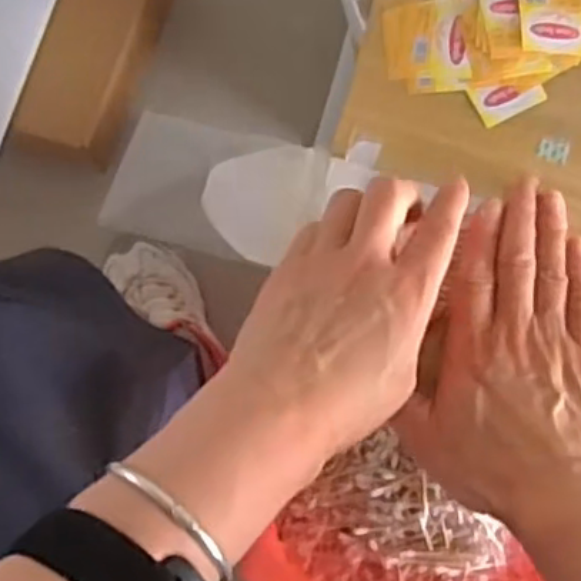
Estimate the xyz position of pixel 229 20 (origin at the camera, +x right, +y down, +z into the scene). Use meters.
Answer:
(-0.074, -0.334, 1.046)

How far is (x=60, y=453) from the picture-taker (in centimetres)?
51.9

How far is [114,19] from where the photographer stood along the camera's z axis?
3.279 ft

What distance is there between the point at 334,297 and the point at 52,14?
2.524 ft

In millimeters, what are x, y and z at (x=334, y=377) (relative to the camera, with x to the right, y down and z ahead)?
(19, 36, 355)

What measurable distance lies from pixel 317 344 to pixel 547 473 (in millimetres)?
121

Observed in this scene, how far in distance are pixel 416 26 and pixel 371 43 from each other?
0.089ft

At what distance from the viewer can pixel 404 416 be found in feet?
1.346

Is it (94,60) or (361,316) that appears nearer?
(361,316)

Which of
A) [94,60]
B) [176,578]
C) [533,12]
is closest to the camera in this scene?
[176,578]

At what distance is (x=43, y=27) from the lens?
1.002m

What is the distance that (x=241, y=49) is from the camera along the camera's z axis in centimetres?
101.9

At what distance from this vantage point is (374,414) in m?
0.364

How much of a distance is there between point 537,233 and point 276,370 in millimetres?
166

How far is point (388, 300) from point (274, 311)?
0.165ft

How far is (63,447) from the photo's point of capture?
0.523m

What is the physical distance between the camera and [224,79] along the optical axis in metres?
0.997

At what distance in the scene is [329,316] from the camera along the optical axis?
1.191 ft

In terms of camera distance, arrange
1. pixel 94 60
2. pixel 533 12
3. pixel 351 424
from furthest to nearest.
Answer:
pixel 94 60, pixel 533 12, pixel 351 424

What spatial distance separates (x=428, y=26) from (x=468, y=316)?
16.7 centimetres

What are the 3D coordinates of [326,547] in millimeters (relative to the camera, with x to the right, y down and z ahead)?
(36, 235, 803)
